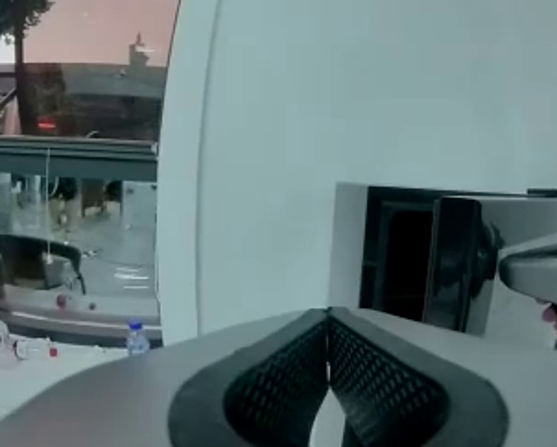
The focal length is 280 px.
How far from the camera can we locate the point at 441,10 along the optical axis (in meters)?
0.646

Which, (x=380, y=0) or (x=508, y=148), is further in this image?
(x=508, y=148)

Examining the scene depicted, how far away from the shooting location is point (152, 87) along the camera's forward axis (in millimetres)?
833

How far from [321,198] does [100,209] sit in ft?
2.460

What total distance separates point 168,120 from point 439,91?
30.81 inches

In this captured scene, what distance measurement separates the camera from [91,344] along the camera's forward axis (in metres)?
0.924

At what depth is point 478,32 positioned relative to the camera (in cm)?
67.8

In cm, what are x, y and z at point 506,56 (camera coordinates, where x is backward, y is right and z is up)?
(-62.5, 75.2, 52.8)

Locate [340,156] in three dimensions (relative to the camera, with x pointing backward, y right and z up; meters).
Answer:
(-0.697, 0.160, 0.174)

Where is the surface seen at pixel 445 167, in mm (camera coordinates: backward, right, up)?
(-752, 514, 160)

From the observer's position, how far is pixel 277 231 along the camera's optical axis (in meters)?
0.713

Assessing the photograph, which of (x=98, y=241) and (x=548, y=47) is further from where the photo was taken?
(x=98, y=241)

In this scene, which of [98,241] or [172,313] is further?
[98,241]

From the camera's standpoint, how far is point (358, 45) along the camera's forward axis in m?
0.641

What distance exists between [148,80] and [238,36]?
40.9 centimetres

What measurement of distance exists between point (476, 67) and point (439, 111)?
257 millimetres

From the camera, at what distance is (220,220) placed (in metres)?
0.690

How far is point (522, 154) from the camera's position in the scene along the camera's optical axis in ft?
2.151

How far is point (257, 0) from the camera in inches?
22.98

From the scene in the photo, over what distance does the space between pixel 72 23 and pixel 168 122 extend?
673 mm

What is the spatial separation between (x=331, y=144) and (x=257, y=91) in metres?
0.234
